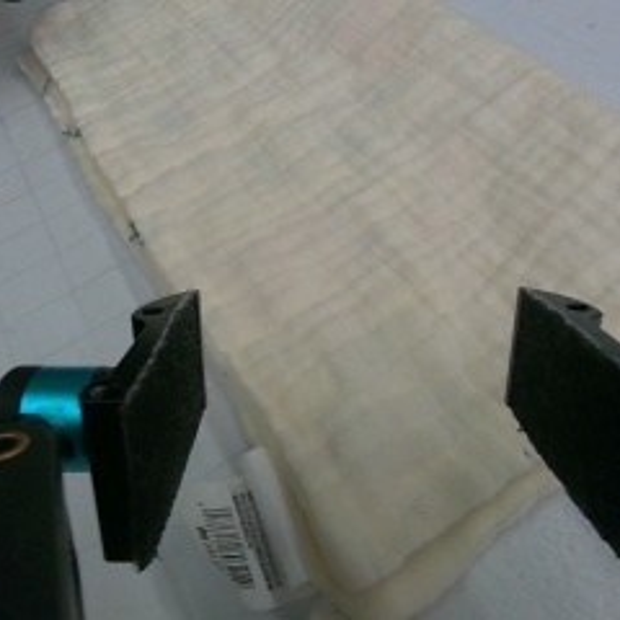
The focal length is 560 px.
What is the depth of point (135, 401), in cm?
7.4
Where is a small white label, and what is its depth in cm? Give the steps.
Position in the image: (236, 510)
Edges: (207, 552), (288, 519)
Size in pixels = sqrt((288 - 207)^2 + (552 - 519)^2) = 87 px
Actual size ≈ 2.0 cm
Depth = focal length * actual size / size in pixels = 560 * 2.0 / 87 = 12.9 cm
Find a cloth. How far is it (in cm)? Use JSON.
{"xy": [355, 174], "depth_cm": 18.8}
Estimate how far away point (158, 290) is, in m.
0.172
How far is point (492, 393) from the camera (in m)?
0.137
